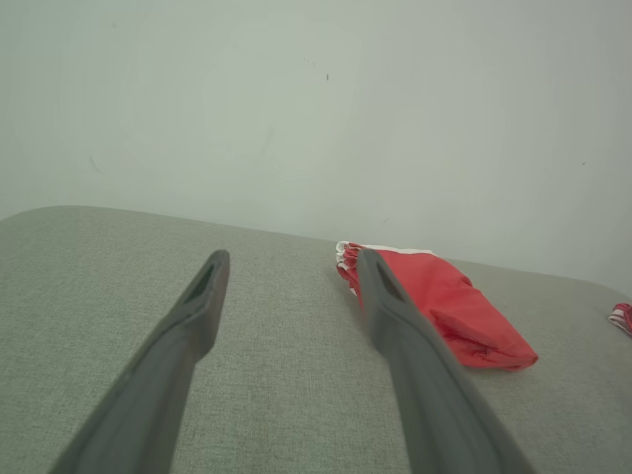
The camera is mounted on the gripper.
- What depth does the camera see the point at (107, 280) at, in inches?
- 11.5 in
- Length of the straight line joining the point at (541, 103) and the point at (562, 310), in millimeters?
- 406 mm
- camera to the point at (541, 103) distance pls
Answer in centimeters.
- 62.4 cm
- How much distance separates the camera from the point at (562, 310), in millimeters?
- 448 mm
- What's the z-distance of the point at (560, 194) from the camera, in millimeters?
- 701 mm
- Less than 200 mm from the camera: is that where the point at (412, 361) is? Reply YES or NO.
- YES
